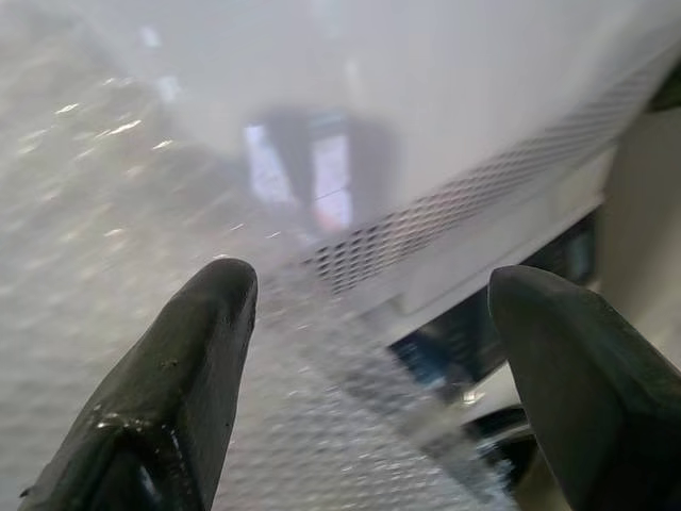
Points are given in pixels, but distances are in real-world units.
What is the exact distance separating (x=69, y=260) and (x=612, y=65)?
0.27m

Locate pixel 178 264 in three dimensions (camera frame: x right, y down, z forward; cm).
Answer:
(-4.5, 0.3, 11.7)

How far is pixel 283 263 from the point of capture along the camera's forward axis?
5.46 inches

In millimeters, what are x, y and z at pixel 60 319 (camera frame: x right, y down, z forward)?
(-73, 17, 110)

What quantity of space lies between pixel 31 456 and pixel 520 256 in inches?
13.71

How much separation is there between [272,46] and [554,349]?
0.10 meters

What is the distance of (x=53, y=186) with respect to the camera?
0.10 m

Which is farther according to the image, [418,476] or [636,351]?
[418,476]

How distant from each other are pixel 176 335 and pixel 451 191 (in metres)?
0.18

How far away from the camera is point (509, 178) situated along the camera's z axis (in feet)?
0.87

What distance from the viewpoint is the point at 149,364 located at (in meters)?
0.06

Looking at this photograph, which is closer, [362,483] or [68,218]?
[68,218]

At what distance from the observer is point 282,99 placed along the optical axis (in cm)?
13.1

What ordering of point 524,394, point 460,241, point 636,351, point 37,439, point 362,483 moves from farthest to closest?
point 460,241
point 362,483
point 37,439
point 524,394
point 636,351

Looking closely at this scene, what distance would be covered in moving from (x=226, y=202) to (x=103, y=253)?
0.03m

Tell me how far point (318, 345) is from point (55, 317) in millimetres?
80

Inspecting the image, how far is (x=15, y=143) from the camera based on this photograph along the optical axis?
0.09 m

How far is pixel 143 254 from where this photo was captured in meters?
0.11

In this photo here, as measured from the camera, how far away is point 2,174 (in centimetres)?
9.2

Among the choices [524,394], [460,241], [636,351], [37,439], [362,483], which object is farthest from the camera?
[460,241]

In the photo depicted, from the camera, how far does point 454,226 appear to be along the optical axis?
29.0 centimetres

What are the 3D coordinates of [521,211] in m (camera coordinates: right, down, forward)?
(0.138, -0.032, 0.335)
